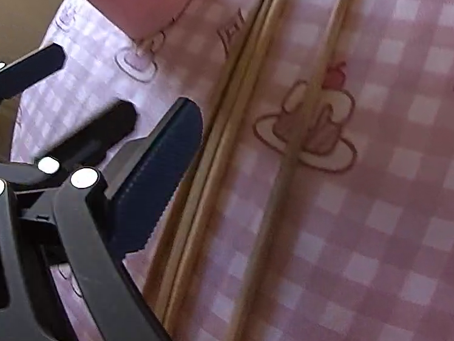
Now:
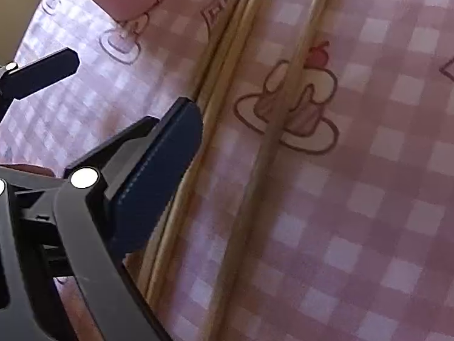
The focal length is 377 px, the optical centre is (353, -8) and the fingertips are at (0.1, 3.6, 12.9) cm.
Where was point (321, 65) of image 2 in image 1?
[339, 86]
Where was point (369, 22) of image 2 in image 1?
[385, 42]
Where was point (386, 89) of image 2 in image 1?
[403, 109]
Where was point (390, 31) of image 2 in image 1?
[406, 51]
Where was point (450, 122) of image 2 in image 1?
out of view
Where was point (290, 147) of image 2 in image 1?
[309, 166]
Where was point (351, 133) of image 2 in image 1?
[368, 153]
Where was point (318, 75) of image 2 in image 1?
[335, 95]
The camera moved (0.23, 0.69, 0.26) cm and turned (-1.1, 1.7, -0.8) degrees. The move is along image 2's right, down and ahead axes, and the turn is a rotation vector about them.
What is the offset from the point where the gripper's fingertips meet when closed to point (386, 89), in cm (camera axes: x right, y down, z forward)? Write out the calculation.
In image 1: (403, 109)
Lens distortion: too large to triangulate
Depth by eye ≈ 15.5 cm
Right of the camera = (x - centre x) · depth / focal length = (386 - 353) · 15.5 / 377 = 1.4 cm
Down from the camera = (y - centre y) · depth / focal length = (89 - (-8)) · 15.5 / 377 = 4.0 cm
From the fingertips = (right, down, depth) - fingertips = (1.4, 4.0, 15.5) - (0.1, 3.6, 12.9) = (1.3, 0.4, 2.6) cm
Between the fingers? no
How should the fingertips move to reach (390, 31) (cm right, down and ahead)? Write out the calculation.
In image 1: (406, 51)
Lens distortion: too large to triangulate
Depth by eye ≈ 17.2 cm
Right of the camera = (x - centre x) · depth / focal length = (390 - 353) · 17.2 / 377 = 1.7 cm
Down from the camera = (y - centre y) · depth / focal length = (31 - (-8)) · 17.2 / 377 = 1.8 cm
From the fingertips = (right, down, depth) - fingertips = (1.7, 1.8, 17.2) - (0.1, 3.6, 12.9) = (1.6, -1.8, 4.3) cm
Between the fingers? no
